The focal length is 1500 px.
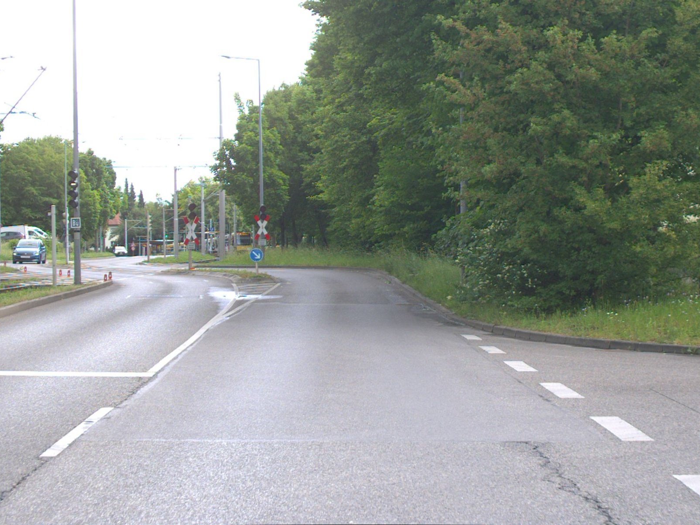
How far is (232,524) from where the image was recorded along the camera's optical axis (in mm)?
8043

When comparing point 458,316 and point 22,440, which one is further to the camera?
point 458,316

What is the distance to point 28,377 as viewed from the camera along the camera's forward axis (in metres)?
16.3

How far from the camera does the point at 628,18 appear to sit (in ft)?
85.5

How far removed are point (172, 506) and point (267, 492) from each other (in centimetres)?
69

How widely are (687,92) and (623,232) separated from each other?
4.92 metres

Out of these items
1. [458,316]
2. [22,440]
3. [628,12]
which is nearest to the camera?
[22,440]

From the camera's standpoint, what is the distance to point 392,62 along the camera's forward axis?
103 ft

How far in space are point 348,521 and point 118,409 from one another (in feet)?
18.8

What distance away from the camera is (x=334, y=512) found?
835 cm

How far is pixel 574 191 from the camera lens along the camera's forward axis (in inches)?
1008

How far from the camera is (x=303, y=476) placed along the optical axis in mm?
9540

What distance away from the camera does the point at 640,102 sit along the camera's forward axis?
24983mm

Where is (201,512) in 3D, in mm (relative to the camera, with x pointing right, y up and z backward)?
(-824, -1375, -8311)

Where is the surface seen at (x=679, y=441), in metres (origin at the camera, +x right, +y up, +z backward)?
(2.45, -1.32, -11.15)

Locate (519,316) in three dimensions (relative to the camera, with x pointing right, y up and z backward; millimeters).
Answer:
(2944, -925, -26057)

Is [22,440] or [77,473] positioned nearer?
[77,473]

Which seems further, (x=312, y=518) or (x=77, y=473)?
(x=77, y=473)

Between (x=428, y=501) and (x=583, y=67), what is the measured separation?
17.9 m

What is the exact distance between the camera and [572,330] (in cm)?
2361

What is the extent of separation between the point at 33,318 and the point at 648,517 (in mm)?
19509

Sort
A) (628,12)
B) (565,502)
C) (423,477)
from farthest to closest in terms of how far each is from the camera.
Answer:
(628,12)
(423,477)
(565,502)

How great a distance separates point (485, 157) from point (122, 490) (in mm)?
18103
